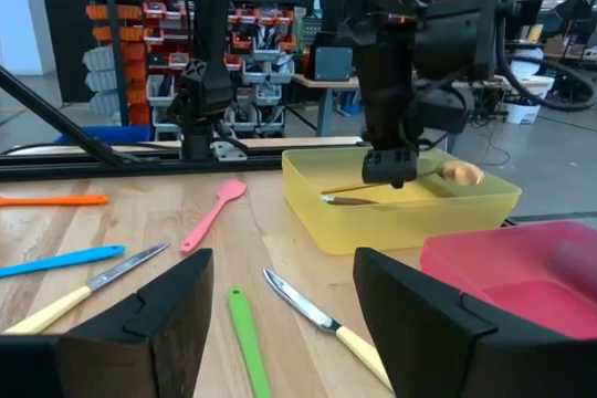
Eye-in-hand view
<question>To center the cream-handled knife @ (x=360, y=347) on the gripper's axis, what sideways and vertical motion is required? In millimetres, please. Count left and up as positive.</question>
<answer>[-77, -152]</answer>
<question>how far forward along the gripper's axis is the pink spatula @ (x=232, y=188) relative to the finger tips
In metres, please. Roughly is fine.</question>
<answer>0.42</answer>
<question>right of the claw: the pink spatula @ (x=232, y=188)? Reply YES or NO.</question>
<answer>NO</answer>
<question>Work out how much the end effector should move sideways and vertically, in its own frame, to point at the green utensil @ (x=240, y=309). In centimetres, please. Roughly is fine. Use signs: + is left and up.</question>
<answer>[+2, -15]</answer>
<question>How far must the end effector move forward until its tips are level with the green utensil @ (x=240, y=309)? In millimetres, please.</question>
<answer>167</answer>
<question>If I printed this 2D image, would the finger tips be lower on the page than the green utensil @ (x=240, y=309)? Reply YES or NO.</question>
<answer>NO</answer>
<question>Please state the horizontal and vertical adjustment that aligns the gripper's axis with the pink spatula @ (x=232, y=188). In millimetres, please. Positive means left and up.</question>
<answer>[+37, -121]</answer>
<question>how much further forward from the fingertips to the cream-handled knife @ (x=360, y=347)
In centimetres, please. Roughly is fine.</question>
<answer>13</answer>
